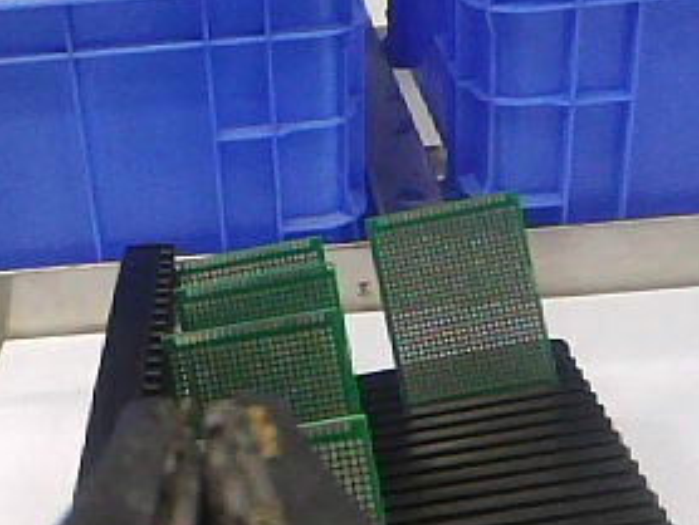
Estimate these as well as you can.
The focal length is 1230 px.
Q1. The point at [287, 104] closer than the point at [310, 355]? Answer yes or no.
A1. no

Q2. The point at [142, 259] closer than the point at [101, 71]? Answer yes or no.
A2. yes

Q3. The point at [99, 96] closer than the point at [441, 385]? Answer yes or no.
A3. no

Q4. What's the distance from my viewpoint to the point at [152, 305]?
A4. 0.432 meters

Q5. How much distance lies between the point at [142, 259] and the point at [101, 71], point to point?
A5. 0.135 meters

